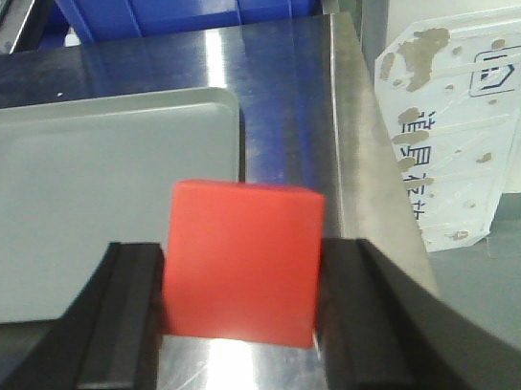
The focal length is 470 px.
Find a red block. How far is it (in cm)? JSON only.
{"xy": [240, 279], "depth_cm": 10.0}
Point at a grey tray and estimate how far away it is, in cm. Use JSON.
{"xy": [36, 184], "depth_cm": 44.6}
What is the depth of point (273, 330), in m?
0.099
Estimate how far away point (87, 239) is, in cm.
39.3
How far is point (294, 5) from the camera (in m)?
0.580
